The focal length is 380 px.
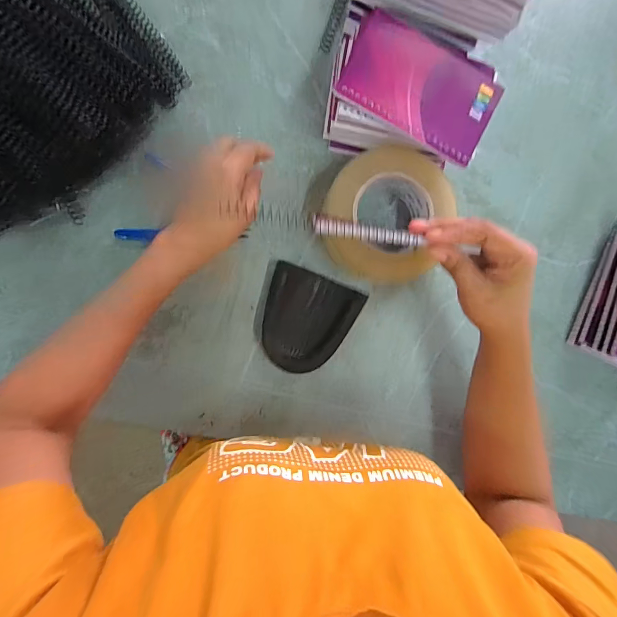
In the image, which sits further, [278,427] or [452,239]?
[278,427]

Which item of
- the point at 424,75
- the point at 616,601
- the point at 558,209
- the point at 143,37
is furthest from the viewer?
the point at 558,209

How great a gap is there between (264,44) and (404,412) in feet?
1.403

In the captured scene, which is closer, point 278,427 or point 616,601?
point 616,601

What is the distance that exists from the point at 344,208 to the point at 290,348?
15.2 cm

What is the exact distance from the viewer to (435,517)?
0.258 meters

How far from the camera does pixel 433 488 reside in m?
0.280

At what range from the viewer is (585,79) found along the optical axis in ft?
1.432

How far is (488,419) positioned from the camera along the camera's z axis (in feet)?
1.183

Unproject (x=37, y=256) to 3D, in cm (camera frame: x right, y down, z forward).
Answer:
(-27.5, -5.2, 38.0)

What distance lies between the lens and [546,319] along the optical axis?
0.444 m

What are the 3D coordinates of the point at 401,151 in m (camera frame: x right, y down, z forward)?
(0.091, -0.153, 0.364)

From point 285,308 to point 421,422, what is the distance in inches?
8.06

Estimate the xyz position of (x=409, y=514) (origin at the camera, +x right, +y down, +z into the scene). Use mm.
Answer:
(69, 140, 255)

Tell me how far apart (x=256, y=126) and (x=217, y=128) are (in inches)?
1.60

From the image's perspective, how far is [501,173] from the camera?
42.8 cm

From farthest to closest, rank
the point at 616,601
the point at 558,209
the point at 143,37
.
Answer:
the point at 558,209
the point at 143,37
the point at 616,601

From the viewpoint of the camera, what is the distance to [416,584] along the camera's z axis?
0.216 m

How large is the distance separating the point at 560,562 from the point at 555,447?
198 millimetres

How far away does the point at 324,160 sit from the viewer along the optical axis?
404 millimetres

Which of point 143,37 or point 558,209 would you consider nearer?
point 143,37

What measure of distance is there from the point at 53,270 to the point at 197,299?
0.149m

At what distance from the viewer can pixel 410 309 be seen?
42.2 centimetres
